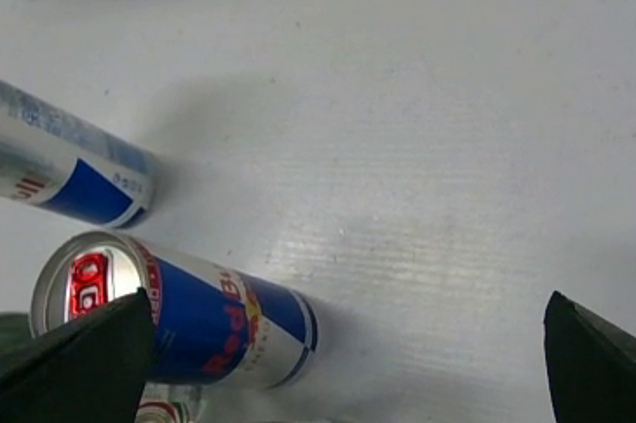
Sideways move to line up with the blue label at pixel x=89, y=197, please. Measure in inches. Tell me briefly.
For the blue label at pixel x=89, y=197: 5.7 in to the left.
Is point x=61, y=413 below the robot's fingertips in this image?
Yes.
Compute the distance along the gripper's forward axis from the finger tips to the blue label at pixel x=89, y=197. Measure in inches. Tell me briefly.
Still 6.4 in.
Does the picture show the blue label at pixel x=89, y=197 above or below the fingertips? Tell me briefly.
In the picture, the blue label at pixel x=89, y=197 is above the fingertips.
